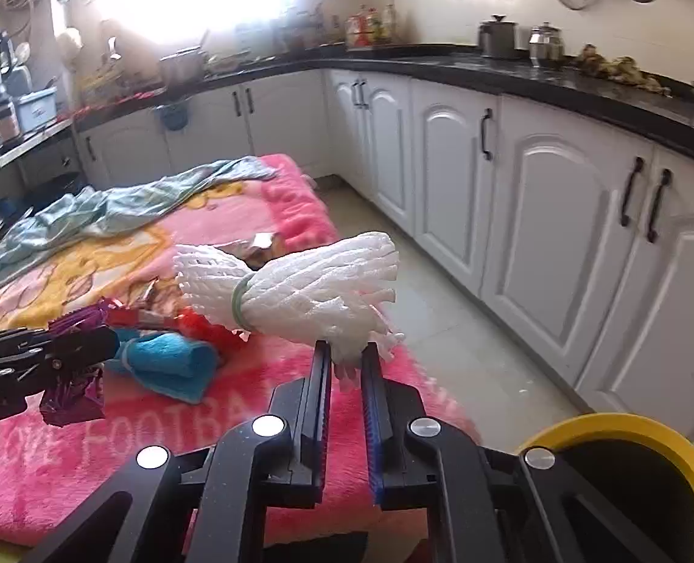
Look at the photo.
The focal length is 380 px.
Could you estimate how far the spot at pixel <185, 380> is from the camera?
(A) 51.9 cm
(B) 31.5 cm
(B)
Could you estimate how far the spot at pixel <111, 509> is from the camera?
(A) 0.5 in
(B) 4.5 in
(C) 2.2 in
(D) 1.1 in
(C)
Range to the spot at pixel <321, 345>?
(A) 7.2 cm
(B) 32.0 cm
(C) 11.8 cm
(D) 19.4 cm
(C)
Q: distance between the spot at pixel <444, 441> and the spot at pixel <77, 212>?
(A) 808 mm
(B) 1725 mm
(A)
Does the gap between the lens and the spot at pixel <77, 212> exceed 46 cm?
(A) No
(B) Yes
(B)
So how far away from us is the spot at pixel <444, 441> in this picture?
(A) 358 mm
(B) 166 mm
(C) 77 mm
(C)
